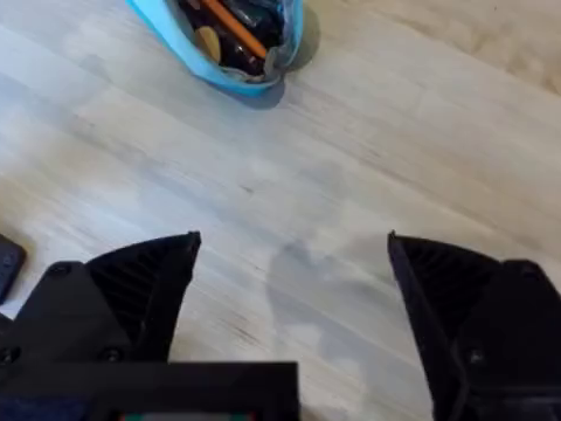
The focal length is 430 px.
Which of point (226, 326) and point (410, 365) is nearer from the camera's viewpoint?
point (410, 365)

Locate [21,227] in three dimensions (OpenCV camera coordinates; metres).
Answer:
(-0.275, 0.018, 0.460)

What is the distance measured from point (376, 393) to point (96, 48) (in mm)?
450

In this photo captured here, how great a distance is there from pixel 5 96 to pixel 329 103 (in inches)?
13.82

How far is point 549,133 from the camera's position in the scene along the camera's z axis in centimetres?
38.5

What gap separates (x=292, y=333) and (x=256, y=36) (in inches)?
11.23

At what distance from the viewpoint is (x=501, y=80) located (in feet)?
1.290

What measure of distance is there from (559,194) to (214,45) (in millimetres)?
346

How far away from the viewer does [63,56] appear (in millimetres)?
460

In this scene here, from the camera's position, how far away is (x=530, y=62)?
0.390 m

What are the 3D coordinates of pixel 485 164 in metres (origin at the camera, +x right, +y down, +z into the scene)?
(0.190, -0.043, 0.392)

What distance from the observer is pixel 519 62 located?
0.391 metres

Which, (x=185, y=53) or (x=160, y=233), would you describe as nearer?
(x=185, y=53)

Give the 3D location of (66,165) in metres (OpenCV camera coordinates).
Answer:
(-0.226, -0.048, 0.455)

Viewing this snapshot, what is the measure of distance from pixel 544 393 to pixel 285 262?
323mm

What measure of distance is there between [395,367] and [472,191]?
179 mm

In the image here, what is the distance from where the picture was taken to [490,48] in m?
0.396

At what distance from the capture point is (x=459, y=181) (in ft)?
1.296

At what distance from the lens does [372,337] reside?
40.3 centimetres

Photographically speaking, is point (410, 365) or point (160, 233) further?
point (160, 233)

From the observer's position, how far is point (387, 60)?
410mm

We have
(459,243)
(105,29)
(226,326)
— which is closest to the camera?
(459,243)

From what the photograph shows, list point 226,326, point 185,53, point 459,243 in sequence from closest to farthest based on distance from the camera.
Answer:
point 185,53 → point 459,243 → point 226,326
